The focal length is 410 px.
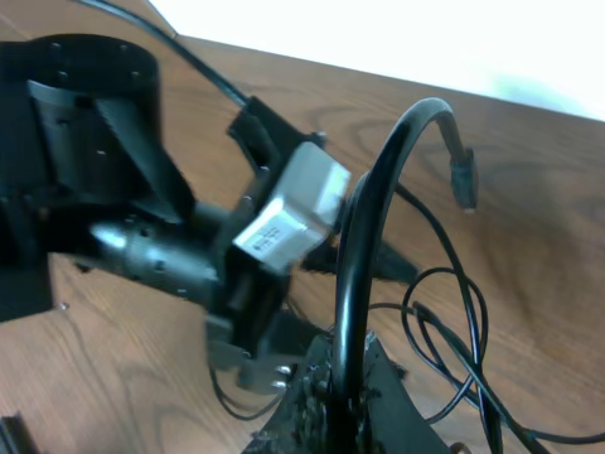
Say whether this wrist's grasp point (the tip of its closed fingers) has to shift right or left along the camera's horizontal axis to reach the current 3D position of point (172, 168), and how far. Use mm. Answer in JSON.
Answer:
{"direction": "left", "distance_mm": 73}

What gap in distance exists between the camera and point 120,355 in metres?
0.622

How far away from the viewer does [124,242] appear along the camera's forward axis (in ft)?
0.736

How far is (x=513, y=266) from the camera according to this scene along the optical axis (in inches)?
16.21

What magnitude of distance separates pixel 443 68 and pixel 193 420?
1.793 ft

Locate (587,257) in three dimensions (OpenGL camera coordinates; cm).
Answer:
(28.3, -3.1, -38.2)

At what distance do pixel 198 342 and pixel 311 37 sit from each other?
0.486m

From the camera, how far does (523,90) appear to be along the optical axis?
46.1cm

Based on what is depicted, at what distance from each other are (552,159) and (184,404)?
1.757 feet

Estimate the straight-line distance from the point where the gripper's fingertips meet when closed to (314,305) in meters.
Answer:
0.414

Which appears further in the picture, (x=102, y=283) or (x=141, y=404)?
(x=102, y=283)

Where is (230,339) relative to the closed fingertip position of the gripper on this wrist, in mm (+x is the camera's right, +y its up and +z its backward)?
(-42, -20, -105)

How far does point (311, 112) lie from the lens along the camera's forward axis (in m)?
0.648

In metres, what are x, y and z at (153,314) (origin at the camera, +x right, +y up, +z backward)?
(-0.220, -0.130, -0.626)

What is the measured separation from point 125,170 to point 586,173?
1.460ft

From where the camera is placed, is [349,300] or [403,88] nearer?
[349,300]

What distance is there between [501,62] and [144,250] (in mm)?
432

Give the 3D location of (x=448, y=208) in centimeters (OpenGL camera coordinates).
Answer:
(17.3, 2.2, -47.4)

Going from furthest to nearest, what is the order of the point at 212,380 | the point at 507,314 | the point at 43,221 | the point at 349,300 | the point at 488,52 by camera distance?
1. the point at 212,380
2. the point at 488,52
3. the point at 507,314
4. the point at 43,221
5. the point at 349,300

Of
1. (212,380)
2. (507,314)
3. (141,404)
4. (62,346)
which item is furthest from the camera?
(62,346)

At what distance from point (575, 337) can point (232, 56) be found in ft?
2.454

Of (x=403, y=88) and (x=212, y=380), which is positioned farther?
(x=403, y=88)

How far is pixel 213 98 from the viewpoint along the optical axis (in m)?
0.789

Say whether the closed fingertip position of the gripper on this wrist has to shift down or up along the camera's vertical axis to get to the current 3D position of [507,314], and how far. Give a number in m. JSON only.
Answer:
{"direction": "down", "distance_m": 0.054}

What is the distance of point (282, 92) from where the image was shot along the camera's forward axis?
0.701m

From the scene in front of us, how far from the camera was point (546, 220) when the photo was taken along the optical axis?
415mm

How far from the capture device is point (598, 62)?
37.1 cm
